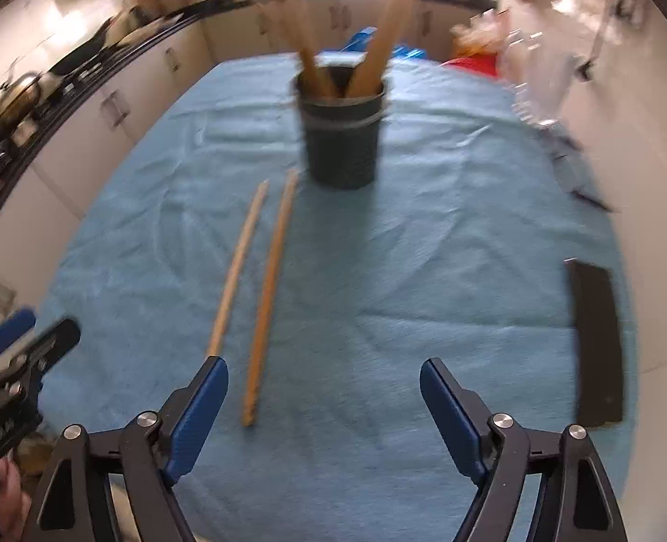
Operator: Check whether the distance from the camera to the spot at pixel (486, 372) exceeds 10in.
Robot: No
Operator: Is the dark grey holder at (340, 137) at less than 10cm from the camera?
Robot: No
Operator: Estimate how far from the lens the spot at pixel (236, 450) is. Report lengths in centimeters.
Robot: About 16.6cm
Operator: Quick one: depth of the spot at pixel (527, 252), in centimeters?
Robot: About 23.0cm
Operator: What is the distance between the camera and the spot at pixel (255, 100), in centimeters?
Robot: About 37.1cm
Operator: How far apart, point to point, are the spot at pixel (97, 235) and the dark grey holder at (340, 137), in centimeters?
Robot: About 30.9cm
